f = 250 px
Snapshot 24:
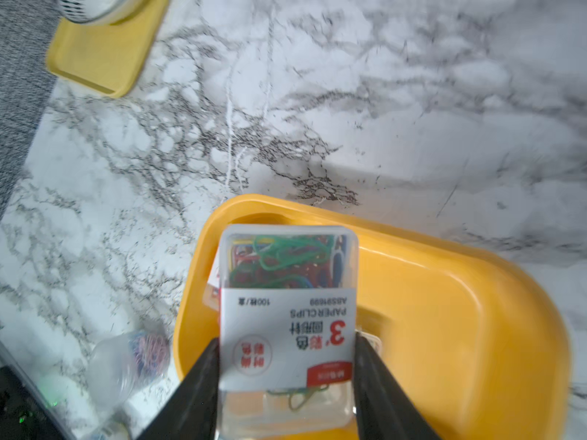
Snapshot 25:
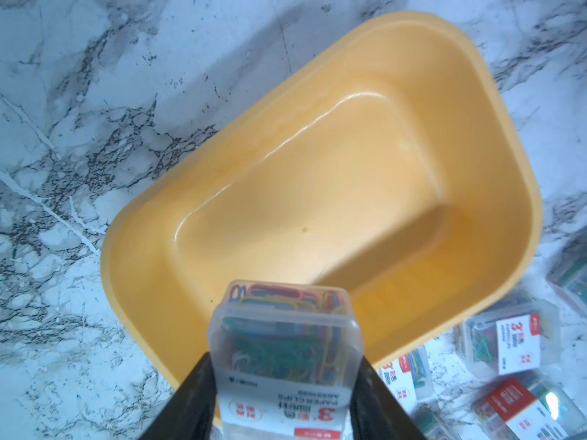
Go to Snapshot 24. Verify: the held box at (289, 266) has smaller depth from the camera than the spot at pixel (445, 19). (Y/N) Y
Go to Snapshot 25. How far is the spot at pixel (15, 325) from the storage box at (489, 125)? Around 38.7 centimeters.
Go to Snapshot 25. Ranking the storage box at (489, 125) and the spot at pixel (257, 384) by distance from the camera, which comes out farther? The more distant is the storage box at (489, 125).
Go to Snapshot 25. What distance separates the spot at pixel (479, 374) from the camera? Looks like 21.4 centimeters.
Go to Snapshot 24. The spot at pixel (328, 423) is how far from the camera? Close to 9.1 centimeters.
